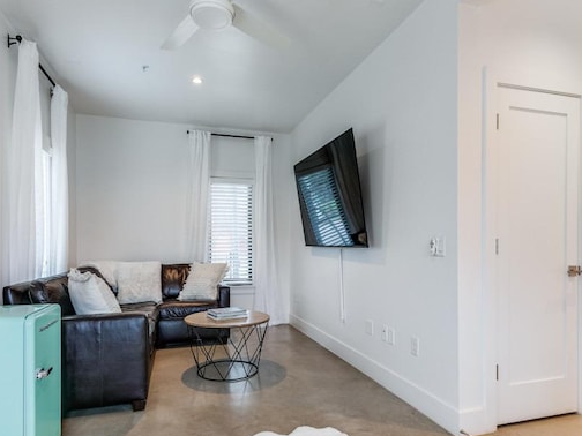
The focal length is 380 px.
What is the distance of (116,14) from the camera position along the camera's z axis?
278cm

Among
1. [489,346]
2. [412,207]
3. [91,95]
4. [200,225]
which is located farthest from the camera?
[200,225]

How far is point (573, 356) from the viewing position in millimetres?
2559

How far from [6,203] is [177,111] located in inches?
97.8

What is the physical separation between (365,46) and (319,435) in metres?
2.98

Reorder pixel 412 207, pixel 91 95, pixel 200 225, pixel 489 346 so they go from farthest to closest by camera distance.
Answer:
1. pixel 200 225
2. pixel 91 95
3. pixel 412 207
4. pixel 489 346

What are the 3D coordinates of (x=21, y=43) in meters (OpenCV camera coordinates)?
(-2.04, -1.32, 2.95)

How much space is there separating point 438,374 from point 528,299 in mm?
775

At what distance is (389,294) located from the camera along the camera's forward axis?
3.04 meters

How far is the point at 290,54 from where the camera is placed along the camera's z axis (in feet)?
11.2

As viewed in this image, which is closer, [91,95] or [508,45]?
[508,45]

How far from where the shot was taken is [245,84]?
13.1 feet

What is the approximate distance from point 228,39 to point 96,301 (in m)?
2.34

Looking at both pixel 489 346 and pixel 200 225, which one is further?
pixel 200 225

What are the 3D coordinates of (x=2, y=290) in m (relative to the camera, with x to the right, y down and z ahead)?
(-1.93, 0.49, 2.51)

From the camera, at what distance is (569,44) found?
2.68m

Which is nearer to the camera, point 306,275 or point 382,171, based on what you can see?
point 382,171

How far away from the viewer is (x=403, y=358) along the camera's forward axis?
2.80 metres

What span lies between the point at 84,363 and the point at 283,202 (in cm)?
370

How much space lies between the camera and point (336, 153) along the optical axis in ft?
11.2

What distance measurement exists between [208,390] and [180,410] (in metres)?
0.38

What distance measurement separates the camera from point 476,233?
2.35 metres

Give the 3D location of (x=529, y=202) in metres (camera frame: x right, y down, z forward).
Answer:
(1.58, -0.10, 2.53)
